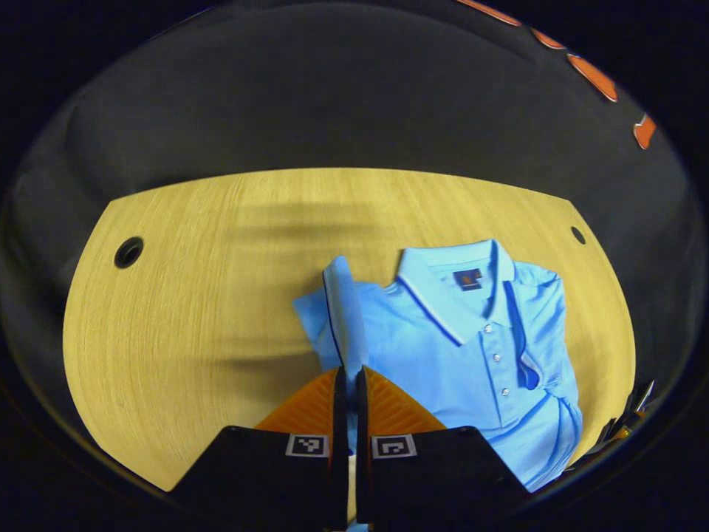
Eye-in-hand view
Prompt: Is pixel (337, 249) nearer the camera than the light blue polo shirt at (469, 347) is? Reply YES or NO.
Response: NO.

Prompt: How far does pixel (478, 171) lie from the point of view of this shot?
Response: 349 mm.

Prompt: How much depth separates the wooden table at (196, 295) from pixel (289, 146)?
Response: 77 mm.

